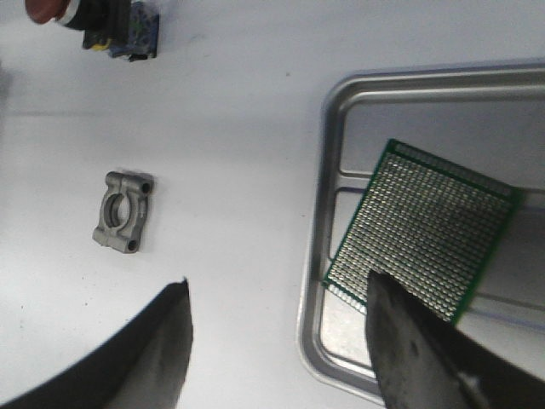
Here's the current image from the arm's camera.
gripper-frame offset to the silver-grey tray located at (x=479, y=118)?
Right: 85 millimeters; up: 38 millimeters; forward: 82 millimeters

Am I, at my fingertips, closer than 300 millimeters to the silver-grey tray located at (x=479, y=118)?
Yes

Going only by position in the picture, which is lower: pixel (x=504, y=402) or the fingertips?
Pixel (x=504, y=402)

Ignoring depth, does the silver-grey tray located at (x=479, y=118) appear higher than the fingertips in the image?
Yes

